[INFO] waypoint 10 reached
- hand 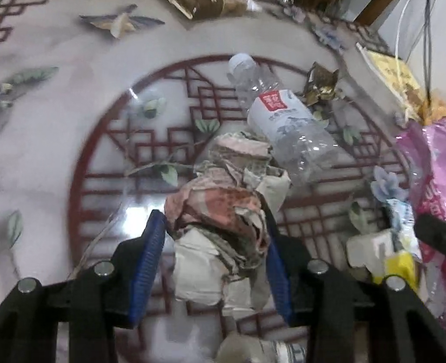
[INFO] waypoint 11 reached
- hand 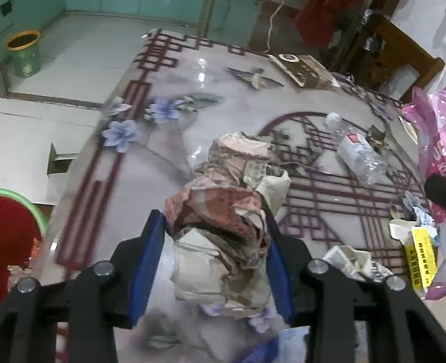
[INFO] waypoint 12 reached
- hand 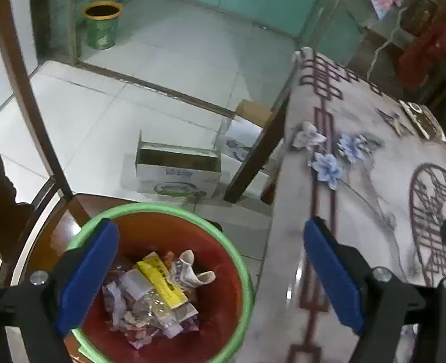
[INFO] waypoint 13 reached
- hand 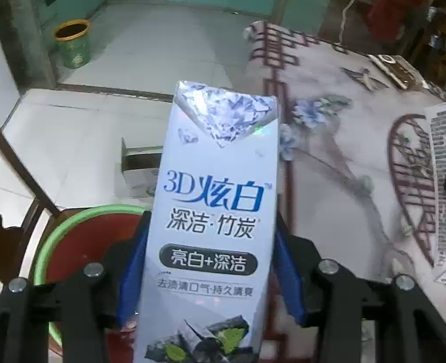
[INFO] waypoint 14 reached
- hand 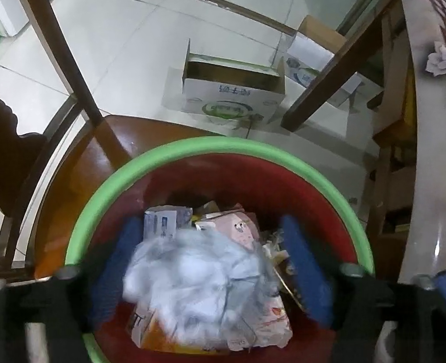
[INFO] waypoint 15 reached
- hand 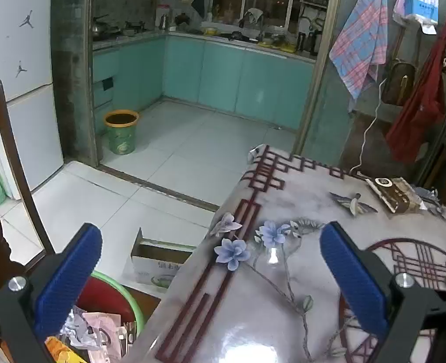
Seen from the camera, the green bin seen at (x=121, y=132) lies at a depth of 178.8 centimetres.
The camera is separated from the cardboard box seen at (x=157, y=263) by 102.6 centimetres.
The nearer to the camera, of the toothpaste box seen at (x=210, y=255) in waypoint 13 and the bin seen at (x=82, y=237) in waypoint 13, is the toothpaste box.
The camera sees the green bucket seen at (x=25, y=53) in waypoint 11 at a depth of 125.3 centimetres.
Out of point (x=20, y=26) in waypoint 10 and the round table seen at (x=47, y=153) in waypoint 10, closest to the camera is the round table seen at (x=47, y=153) in waypoint 10.
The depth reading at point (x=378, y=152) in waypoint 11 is 52.8 centimetres.
